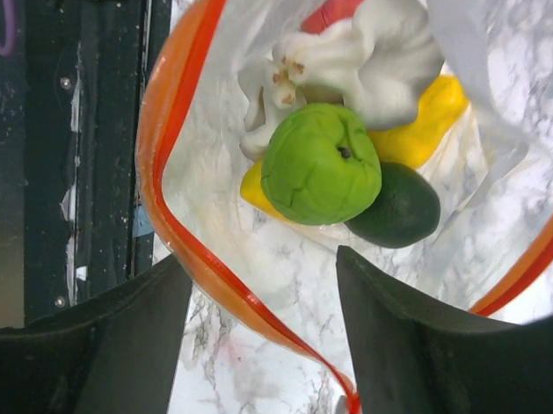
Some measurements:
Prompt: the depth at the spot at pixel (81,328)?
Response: 66 mm

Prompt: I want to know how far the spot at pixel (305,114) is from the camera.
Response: 181 mm

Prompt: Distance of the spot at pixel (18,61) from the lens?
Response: 363 mm

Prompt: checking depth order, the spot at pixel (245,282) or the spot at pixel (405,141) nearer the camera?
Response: the spot at pixel (405,141)

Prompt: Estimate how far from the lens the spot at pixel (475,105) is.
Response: 314 mm

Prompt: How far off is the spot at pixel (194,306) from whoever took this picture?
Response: 372 mm

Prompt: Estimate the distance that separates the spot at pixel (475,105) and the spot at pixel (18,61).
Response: 463 mm

